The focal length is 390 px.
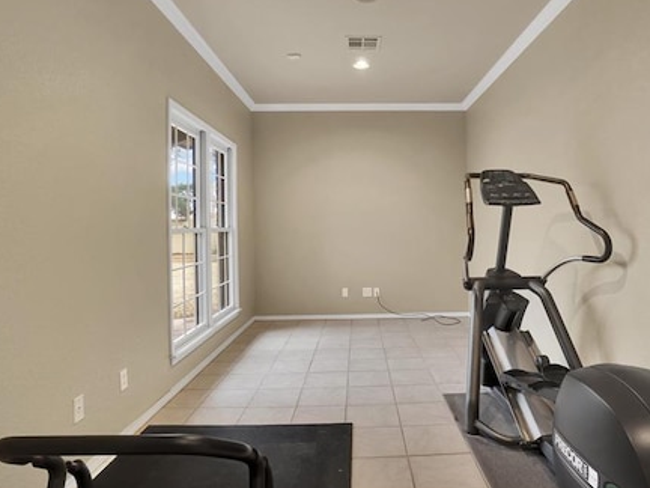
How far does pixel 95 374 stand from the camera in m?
2.10

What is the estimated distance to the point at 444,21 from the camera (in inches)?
110

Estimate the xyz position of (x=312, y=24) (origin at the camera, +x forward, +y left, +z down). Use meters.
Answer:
(2.95, 0.08, -1.66)

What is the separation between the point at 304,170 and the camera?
500cm

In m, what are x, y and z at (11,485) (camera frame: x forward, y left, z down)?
(1.63, 1.13, 0.88)

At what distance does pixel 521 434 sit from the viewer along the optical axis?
6.60 feet

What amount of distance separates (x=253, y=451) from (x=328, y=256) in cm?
393

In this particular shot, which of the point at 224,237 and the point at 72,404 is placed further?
the point at 224,237

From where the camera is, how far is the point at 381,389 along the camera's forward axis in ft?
9.36

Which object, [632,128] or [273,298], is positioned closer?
[632,128]

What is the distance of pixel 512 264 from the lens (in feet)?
10.9

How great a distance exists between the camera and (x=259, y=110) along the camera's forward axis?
16.5ft

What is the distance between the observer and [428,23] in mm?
2836

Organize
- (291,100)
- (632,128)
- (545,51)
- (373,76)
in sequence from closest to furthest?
(632,128), (545,51), (373,76), (291,100)

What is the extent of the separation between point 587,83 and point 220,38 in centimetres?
273

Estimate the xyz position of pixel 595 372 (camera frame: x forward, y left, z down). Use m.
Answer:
(1.17, -0.87, 0.41)

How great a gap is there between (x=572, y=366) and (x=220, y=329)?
301 centimetres

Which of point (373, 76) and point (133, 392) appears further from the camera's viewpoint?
point (373, 76)

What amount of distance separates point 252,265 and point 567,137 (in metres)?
3.70

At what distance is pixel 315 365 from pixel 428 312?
80.4 inches

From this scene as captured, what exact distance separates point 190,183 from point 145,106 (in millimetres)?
1122

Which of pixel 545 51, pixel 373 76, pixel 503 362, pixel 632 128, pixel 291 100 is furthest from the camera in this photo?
pixel 291 100

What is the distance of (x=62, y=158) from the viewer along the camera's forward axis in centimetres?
186
